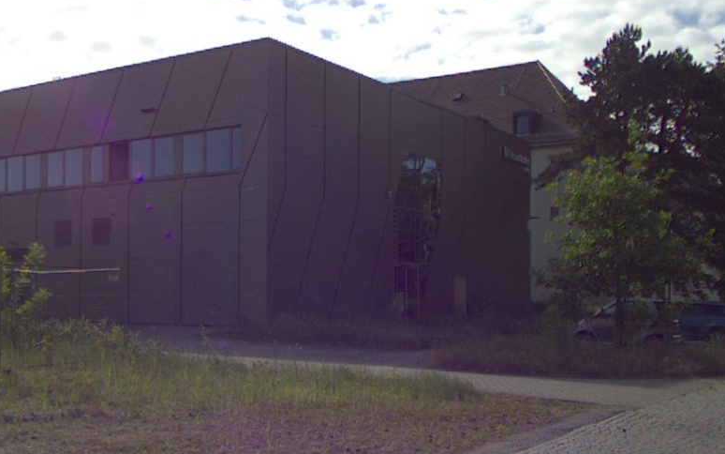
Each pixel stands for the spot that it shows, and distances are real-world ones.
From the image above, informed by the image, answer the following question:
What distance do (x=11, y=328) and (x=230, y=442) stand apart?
1184 centimetres

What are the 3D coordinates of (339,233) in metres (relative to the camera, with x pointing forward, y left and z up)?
(37.33, 0.98, -0.25)

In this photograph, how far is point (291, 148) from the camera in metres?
34.3

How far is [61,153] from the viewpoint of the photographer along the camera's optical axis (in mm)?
39435

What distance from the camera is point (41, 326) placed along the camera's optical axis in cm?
1954

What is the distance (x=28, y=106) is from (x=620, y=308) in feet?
86.7

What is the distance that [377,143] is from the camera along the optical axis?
40.7 meters

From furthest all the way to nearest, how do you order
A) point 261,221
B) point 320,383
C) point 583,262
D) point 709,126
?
1. point 709,126
2. point 261,221
3. point 583,262
4. point 320,383

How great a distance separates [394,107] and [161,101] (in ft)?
37.2

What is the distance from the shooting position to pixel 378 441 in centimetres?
929

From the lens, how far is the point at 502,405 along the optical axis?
12492 mm

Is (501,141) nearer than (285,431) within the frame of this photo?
No

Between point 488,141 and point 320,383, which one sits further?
point 488,141

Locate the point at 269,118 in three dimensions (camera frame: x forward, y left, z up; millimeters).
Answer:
(33080, 3375, 3699)

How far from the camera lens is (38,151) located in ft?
126

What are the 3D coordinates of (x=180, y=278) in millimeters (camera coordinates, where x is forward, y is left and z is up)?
(34223, 6879, -1810)

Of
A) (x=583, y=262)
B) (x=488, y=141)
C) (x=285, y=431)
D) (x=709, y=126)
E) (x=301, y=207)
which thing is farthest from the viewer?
(x=709, y=126)

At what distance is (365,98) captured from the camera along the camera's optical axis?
3976 centimetres

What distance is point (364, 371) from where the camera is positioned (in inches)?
609

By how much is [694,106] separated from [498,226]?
16246mm

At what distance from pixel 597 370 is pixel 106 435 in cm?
1197

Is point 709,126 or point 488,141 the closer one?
point 488,141

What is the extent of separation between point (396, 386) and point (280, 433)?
4.70 m
